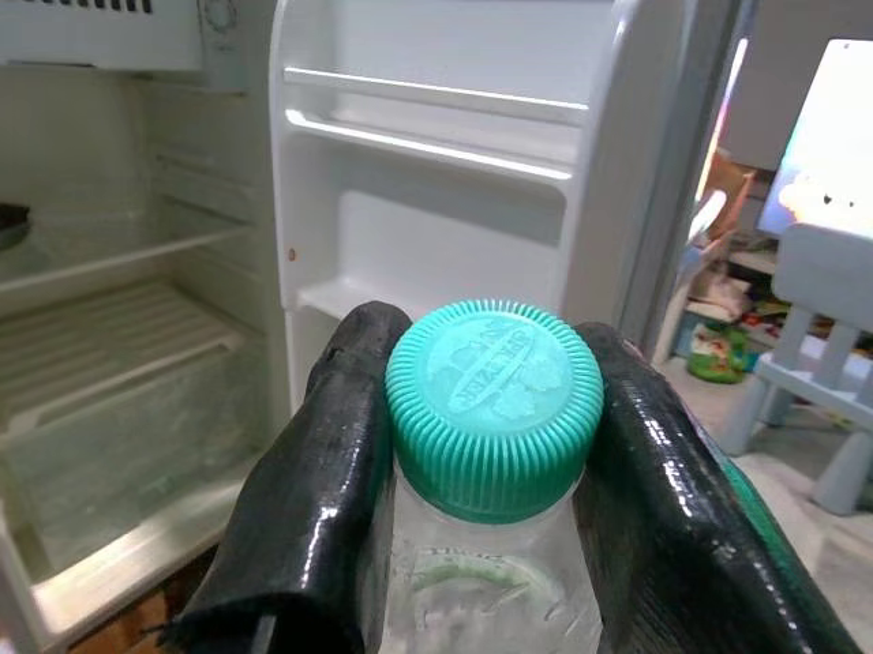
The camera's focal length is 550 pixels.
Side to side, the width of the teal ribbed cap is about 3 centimetres.
